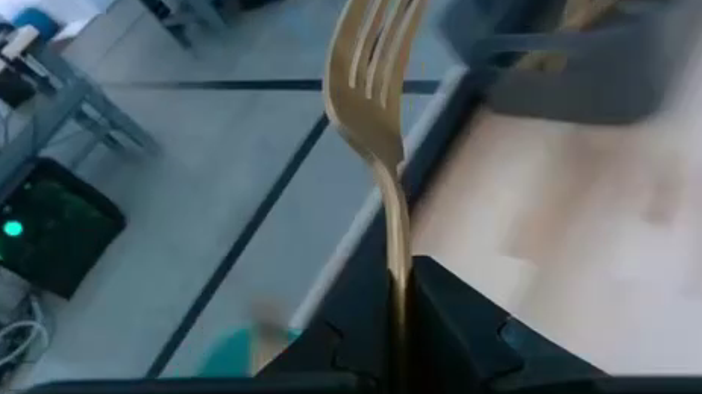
the depth at the point at 249,281? A rough figure will do.
Answer: approximately 1.66 m
what depth is the point at 6,356 at
A rough figure will do.
Answer: approximately 2.18 m
What depth does the camera see the point at 59,365 at? A rough figure will do.
Answer: approximately 1.95 m
How far does the point at 560,65 sit from the point at 655,225? A rough figure will do.
Answer: approximately 0.11 m
Straight-line distance, the point at 59,365 to the point at 249,281? A rough figure will do.
Answer: approximately 0.95 m
how far apart the point at 6,356 and the point at 375,300
A rough figure will do.
Answer: approximately 2.69 m
How much distance separates the camera from the point at 655,225? A rough figure will do.
Answer: approximately 0.26 m
